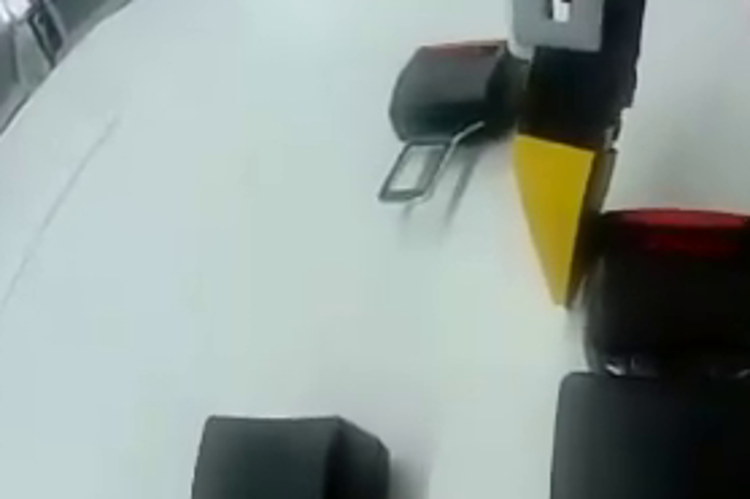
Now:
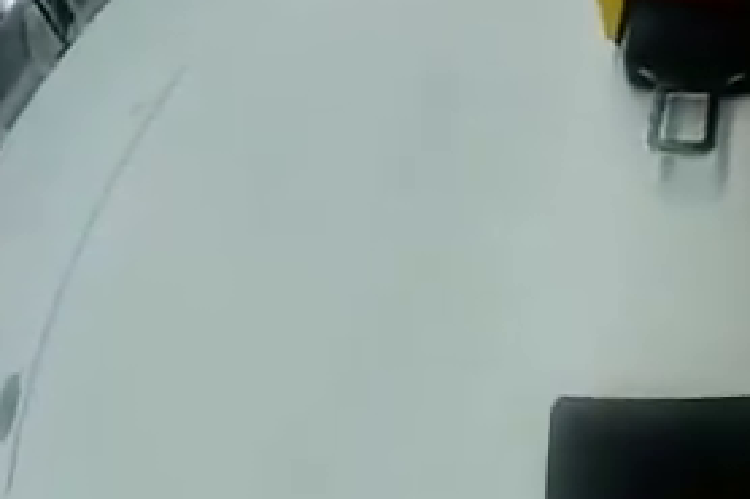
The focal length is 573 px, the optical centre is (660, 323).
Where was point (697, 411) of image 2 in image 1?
[277, 438]
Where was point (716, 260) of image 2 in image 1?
[385, 320]
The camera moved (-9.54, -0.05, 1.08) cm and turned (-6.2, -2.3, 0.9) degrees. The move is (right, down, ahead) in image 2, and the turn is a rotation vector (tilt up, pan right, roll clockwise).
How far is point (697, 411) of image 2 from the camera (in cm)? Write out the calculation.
Match in image 1: (277, 438)
Lens distortion: too large to triangulate
Depth ≈ 11.0 cm
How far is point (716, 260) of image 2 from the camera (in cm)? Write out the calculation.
Match in image 1: (385, 320)
Lens distortion: too large to triangulate
Depth ≈ 15.7 cm
